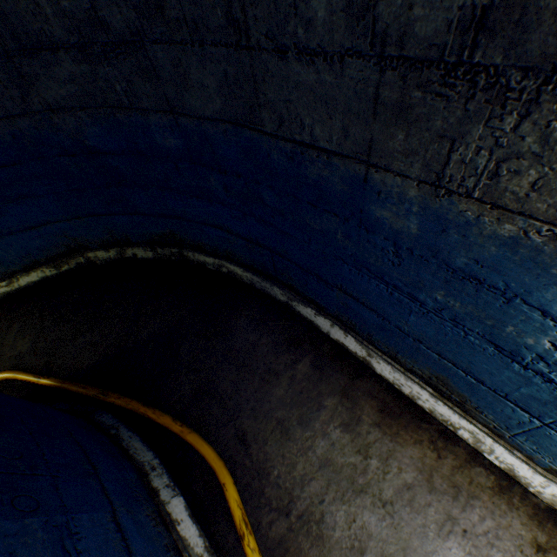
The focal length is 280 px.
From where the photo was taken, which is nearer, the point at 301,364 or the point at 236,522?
the point at 236,522

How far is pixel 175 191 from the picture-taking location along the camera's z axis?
7.79ft

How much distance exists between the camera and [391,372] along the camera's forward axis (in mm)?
2047

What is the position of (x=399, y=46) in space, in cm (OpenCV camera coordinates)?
(34, -65, 78)

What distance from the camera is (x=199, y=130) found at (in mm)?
1709

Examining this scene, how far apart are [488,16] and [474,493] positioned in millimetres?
2245

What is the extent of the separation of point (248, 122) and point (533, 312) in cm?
147

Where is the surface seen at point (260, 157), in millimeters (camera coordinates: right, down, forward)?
(-99, -671, 1550)

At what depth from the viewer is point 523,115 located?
2.25 feet

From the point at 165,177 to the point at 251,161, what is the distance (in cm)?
102

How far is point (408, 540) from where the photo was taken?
1580 millimetres

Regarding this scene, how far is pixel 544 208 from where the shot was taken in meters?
0.78

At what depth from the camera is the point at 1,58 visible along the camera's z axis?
1.85 metres

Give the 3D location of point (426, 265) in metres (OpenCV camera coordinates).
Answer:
(0.65, -0.06, 1.22)

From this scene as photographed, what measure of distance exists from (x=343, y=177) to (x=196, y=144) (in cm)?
110

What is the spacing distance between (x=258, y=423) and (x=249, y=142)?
1.89m

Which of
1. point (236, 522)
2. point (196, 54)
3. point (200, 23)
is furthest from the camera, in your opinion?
point (236, 522)

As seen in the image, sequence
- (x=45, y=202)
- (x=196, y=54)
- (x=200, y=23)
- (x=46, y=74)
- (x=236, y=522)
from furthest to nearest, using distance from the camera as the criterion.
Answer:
(x=45, y=202) → (x=46, y=74) → (x=236, y=522) → (x=196, y=54) → (x=200, y=23)

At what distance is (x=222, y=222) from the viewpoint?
239 cm

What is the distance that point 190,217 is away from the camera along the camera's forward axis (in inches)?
102

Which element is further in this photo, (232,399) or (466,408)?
(232,399)

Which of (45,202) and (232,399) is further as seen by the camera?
(45,202)

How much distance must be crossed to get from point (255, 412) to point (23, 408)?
1387 mm
